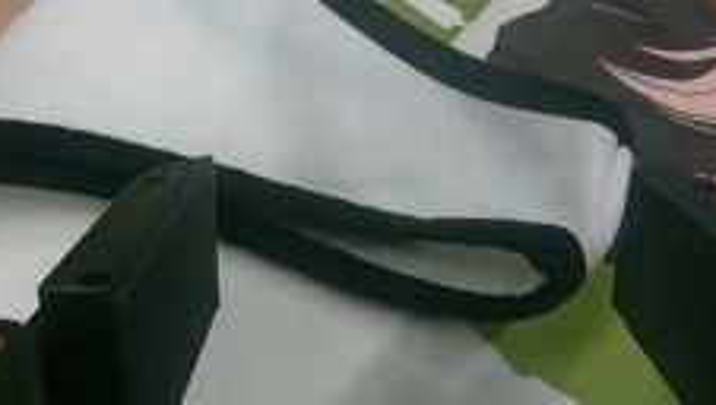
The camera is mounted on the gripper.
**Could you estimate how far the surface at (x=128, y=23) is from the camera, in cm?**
17.5 centimeters or so.

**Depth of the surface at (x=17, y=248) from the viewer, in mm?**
The depth is 156 millimeters.

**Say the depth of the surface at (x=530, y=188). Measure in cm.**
Its depth is about 14.2 centimeters.

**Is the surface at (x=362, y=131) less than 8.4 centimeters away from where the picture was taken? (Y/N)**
N

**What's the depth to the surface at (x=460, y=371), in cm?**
Estimated at 13.6 centimeters.

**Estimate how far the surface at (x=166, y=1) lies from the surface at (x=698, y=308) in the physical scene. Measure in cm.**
Straight line: 14.7 centimeters.

